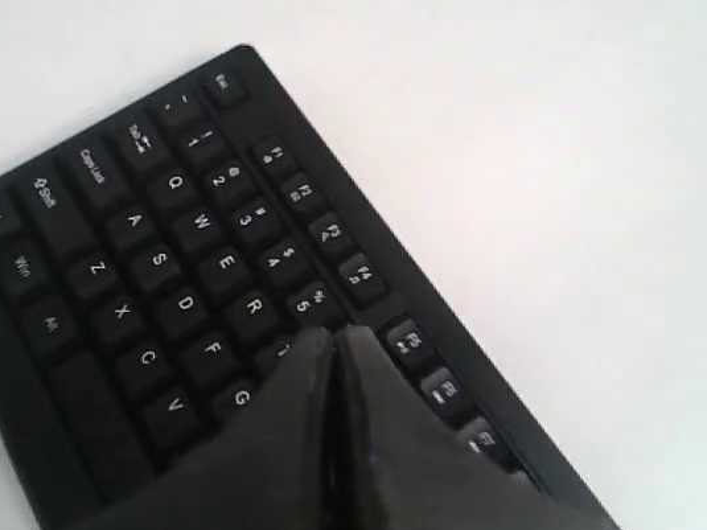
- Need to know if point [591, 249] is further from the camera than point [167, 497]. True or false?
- true
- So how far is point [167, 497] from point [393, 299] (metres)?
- Straight line: 0.167 meters.
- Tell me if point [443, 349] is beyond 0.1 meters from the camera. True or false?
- true
